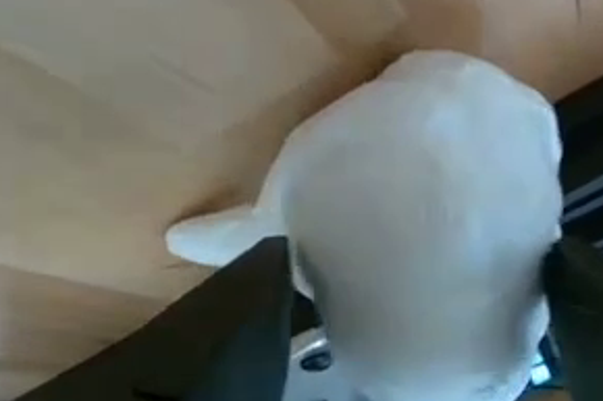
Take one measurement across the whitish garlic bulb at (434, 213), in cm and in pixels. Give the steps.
True size ≈ 5.3 cm
Endpoints: (324, 334), (543, 97)
Size in the image = sqrt((543 - 324)^2 + (334 - 97)^2) = 323 px
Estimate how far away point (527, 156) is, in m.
0.105
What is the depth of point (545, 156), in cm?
10.8
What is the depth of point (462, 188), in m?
0.098
